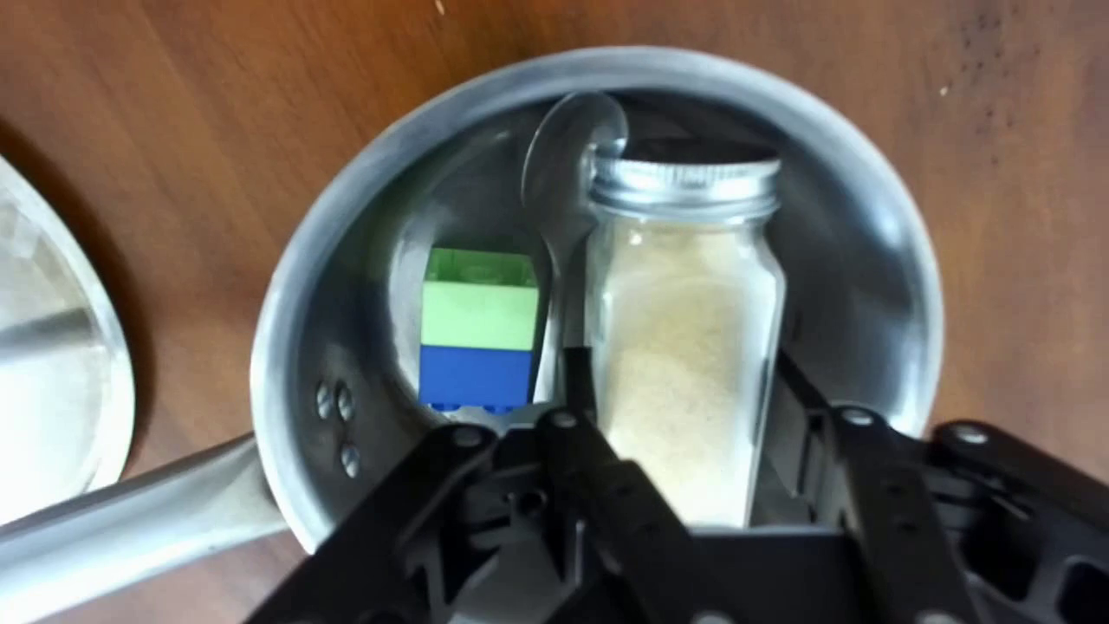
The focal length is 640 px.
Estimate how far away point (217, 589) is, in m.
0.247
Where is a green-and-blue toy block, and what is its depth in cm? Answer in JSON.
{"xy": [478, 333], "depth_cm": 17.5}
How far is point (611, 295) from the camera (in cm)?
14.4
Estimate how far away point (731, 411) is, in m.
0.149
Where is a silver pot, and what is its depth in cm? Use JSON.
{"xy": [926, 295], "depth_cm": 15.5}
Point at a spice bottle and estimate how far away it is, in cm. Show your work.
Position in the image: (689, 286)
Opposite edges: (585, 334), (777, 339)
Apparent size = √((777 − 585)² + (339 − 334)²) = 192 px
Physical size ≈ 4.5 cm
Depth = focal length × physical size ÷ apparent size = 640 × 4.5 ÷ 192 = 15.0 cm
